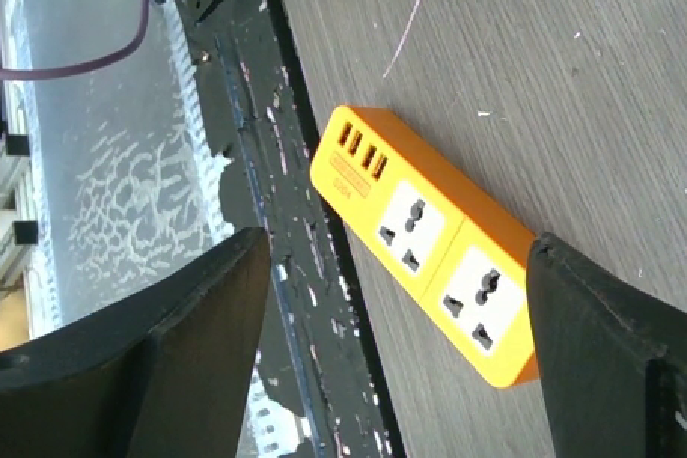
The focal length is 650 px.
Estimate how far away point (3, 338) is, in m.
0.865
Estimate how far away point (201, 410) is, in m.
0.102
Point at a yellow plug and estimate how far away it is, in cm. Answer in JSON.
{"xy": [448, 240], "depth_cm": 27.6}
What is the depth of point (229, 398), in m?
0.117
